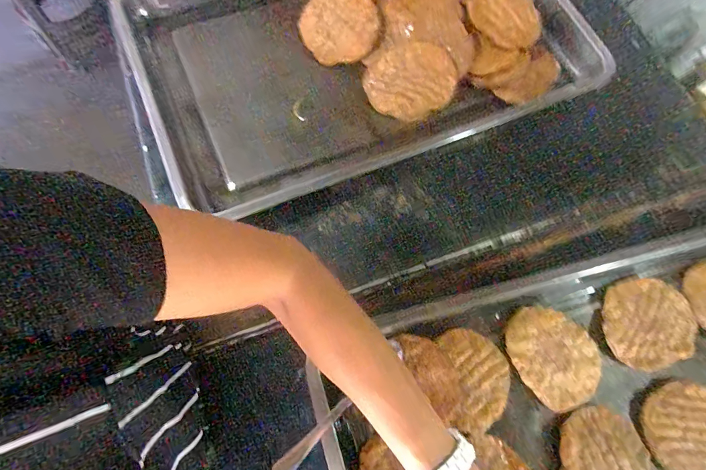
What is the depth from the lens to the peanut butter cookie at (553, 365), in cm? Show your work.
Opposite edges: (515, 312), (591, 398)
Actual size parallel to the image plane: about 13.0 cm
Size in the image = sqrt((591 - 515)^2 + (398 - 312)^2) = 115 px
Focal length: about 380 px
Distance from the camera = focal length * actual size / size in the image = 380 * 13.0 / 115 = 43.0 cm
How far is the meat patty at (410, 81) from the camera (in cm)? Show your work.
Opposite edges: (362, 81), (458, 81)
Actual size parallel to the image plane: about 13.1 cm
Size in the image = 458 - 362 = 96 px
Distance from the camera = focal length * actual size / size in the image = 380 * 13.1 / 96 = 51.9 cm
